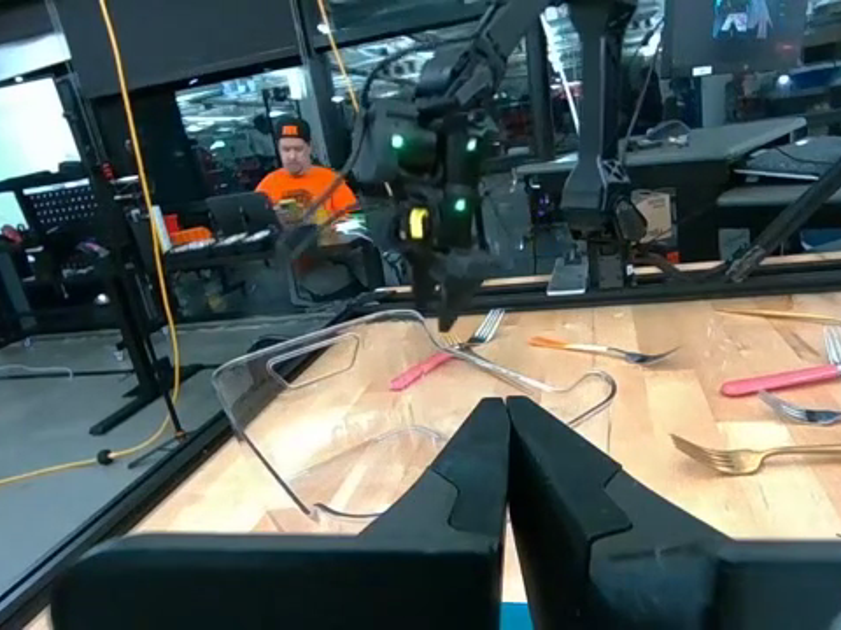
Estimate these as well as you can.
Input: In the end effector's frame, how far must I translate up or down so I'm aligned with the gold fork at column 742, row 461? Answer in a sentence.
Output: The up/down offset of the gold fork at column 742, row 461 from the tool axis, in the gripper frame, is 16.7 cm down.
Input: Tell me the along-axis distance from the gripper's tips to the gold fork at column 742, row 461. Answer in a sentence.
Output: The approach-axis offset between the TCP and the gold fork at column 742, row 461 is 23.4 cm.
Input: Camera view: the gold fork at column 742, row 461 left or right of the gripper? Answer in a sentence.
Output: For alignment with the gold fork at column 742, row 461, the direction of travel is right.
